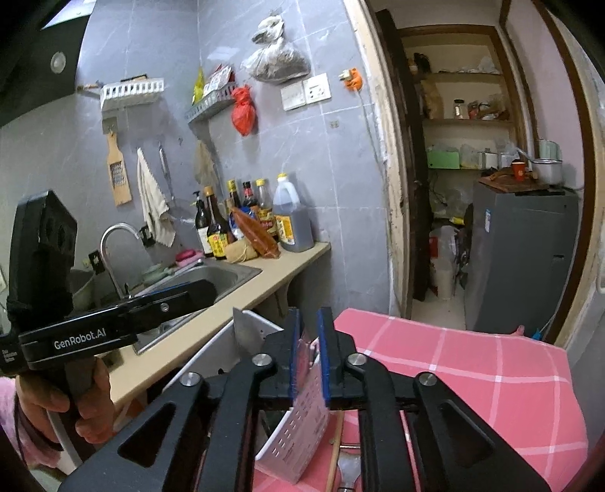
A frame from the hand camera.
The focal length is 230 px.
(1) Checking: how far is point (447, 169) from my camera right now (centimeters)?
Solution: Around 146.0 centimeters.
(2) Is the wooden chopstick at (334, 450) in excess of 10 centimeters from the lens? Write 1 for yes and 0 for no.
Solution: 1
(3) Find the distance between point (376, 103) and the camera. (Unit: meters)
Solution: It's 0.512 meters away.
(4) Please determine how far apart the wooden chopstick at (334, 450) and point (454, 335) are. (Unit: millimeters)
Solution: It's about 255 millimeters.
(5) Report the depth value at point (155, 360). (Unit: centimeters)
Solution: It's about 35.9 centimeters away.
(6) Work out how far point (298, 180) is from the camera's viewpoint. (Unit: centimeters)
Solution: Roughly 75.4 centimeters.
